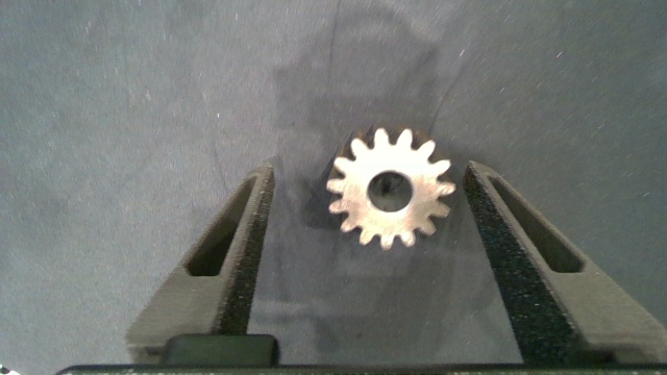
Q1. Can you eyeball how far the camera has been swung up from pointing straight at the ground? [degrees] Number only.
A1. 19

